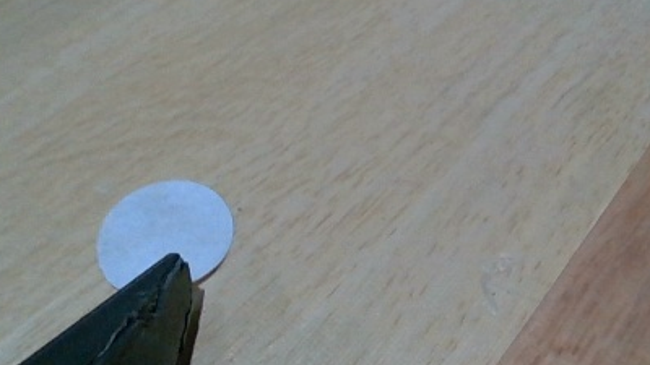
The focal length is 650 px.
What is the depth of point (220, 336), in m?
0.105
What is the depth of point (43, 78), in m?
0.143
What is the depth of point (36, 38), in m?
0.152
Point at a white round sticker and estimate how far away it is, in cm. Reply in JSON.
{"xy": [166, 232], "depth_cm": 11.7}
